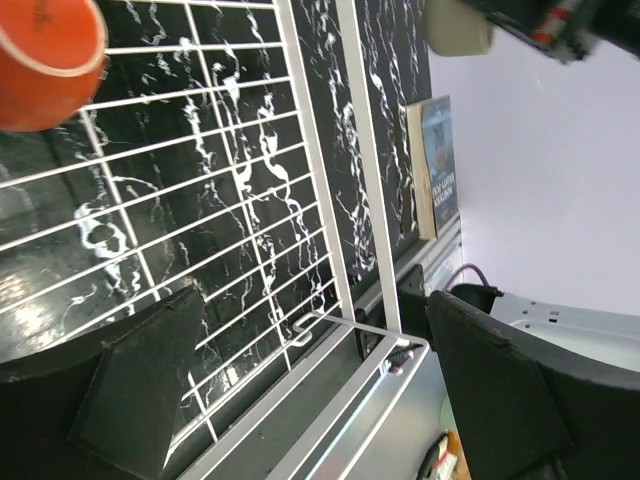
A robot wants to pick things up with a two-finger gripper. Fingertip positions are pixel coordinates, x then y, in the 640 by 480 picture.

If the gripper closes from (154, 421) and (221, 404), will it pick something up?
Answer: Yes

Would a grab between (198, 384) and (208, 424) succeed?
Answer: Yes

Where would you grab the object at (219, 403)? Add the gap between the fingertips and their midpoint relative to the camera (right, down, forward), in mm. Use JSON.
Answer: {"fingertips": [[141, 440], [232, 385]], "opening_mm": 83, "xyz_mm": [-102, 131, 305]}

